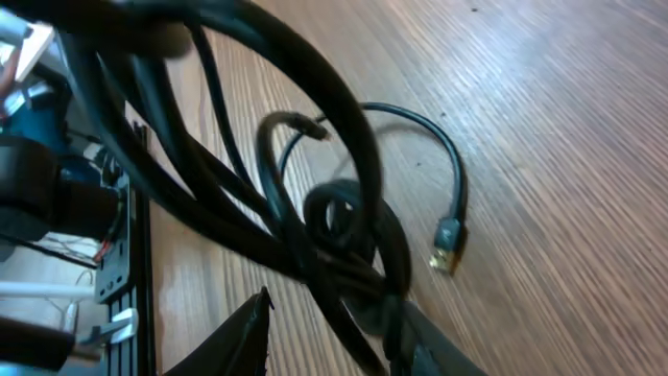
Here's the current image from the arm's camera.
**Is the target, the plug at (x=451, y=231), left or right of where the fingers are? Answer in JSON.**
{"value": "right"}

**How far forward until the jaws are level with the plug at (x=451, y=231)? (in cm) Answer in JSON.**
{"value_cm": 10.6}

